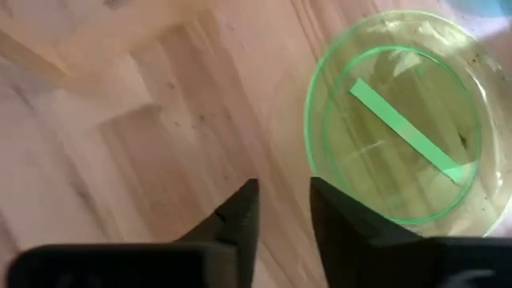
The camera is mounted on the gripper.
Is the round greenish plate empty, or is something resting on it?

The plate isn't empty; a thin bright green strip is resting on it.

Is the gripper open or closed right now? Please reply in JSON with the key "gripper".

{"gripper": "open"}

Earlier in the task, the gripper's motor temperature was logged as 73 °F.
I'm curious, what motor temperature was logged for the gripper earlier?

The gripper's motor temperature was logged as 73 °F.

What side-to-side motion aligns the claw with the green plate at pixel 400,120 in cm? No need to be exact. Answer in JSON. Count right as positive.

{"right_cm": 9}

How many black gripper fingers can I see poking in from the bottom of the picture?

Two fingers

